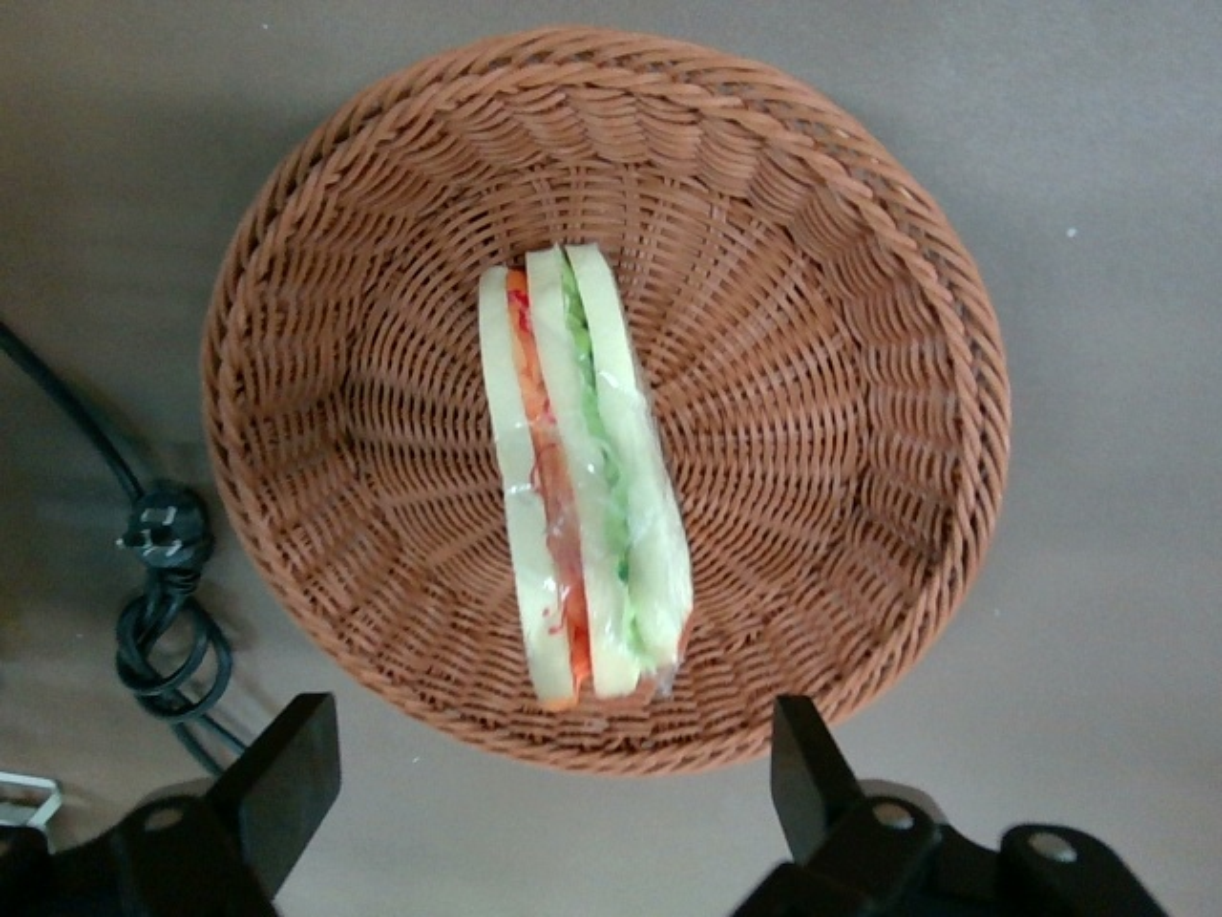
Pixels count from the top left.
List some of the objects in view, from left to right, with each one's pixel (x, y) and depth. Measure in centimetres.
black power plug cable: [168, 528], 33.9 cm
wrapped sandwich: [600, 551], 23.1 cm
brown wicker basket: [820, 348], 28.0 cm

